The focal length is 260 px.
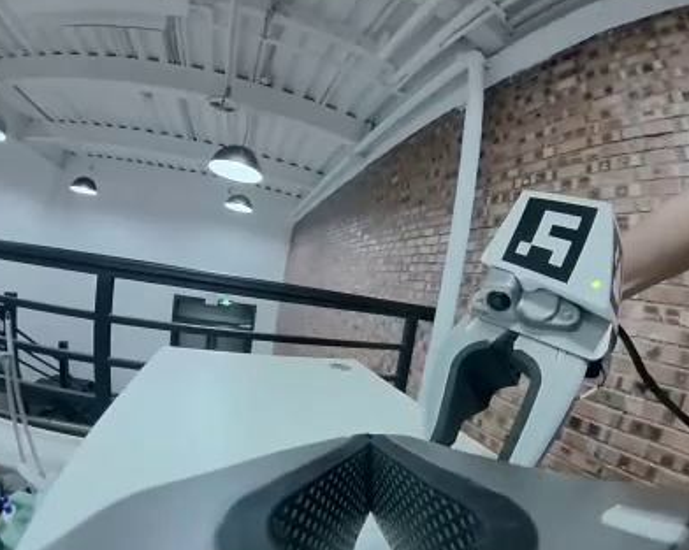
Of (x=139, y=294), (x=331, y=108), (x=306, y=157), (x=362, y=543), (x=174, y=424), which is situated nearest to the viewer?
(x=362, y=543)

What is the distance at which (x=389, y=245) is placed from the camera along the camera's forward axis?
2139 millimetres

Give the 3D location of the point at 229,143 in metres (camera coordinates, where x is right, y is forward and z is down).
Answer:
(-1.941, 4.185, -2.239)

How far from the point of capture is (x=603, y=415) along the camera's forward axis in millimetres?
562

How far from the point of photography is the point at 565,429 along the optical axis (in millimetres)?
663

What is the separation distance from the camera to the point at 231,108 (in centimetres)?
220.1

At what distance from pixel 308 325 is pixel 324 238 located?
4.300 ft

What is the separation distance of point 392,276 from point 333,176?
2239 mm

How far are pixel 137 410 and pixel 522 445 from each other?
0.492 meters

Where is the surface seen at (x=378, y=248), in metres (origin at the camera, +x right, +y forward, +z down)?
(0.295, 2.303, -0.233)

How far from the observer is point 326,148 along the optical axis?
3.972 meters

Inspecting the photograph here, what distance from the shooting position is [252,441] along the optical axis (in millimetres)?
329

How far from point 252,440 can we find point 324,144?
4183mm

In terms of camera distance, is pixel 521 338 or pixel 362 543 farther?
pixel 362 543

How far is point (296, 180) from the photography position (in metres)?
4.874

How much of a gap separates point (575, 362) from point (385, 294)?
1931 mm

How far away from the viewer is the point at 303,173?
490.8cm

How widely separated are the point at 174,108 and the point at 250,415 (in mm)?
4326

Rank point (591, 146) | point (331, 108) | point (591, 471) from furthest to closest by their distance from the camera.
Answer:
point (331, 108), point (591, 146), point (591, 471)

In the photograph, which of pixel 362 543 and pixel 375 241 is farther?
pixel 375 241

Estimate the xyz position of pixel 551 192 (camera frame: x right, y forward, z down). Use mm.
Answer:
(866, 935, -379)

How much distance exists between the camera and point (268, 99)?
8.616ft
